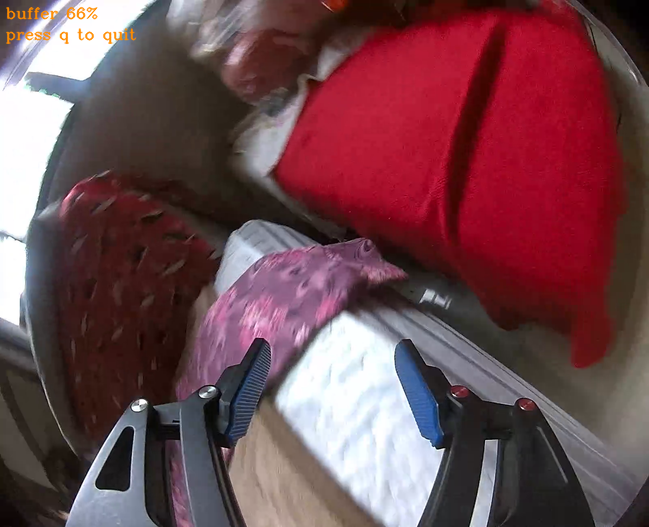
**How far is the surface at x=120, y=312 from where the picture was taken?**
12.6 inches.

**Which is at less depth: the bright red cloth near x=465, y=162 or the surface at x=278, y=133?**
The bright red cloth near x=465, y=162.

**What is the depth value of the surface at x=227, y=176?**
20.1 inches.

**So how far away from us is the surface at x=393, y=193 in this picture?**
7.2 inches.

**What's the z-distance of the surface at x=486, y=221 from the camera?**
5.1 inches.

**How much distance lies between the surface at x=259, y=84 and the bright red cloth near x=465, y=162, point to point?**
13.5 inches.

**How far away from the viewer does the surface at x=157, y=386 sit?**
16.2 inches.

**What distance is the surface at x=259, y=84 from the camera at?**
11.6 inches.

